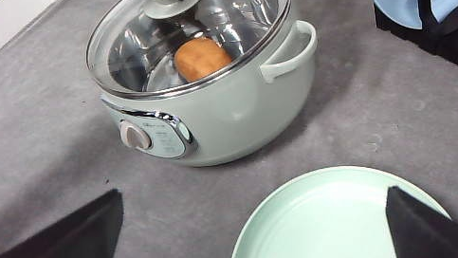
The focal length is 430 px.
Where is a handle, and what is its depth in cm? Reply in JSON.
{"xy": [270, 69], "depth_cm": 40.9}
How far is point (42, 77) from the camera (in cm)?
74.3
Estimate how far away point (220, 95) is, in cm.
40.5
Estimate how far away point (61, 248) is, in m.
0.091
